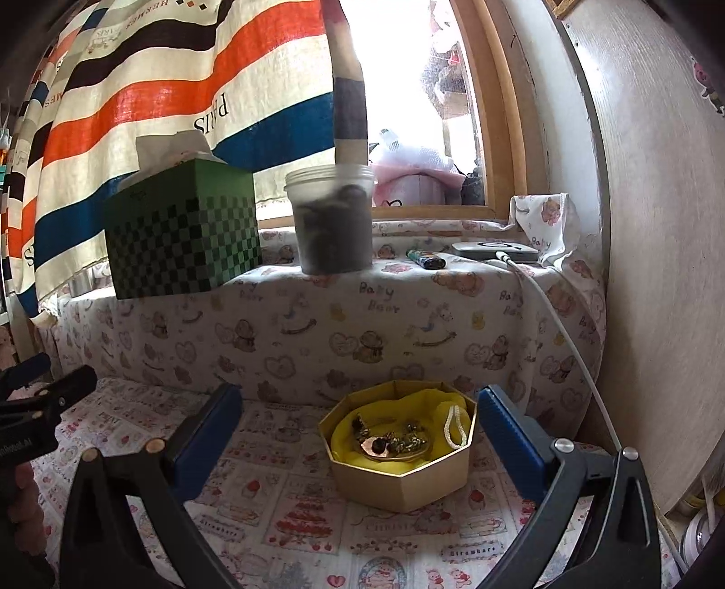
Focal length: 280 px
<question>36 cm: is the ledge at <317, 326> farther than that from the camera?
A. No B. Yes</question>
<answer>A</answer>
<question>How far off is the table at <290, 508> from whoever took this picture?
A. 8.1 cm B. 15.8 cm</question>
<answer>B</answer>
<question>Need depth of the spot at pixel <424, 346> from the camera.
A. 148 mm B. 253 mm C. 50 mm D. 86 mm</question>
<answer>B</answer>
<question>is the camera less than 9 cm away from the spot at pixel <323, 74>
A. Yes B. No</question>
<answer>B</answer>
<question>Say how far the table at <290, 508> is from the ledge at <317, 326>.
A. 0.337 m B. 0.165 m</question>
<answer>B</answer>
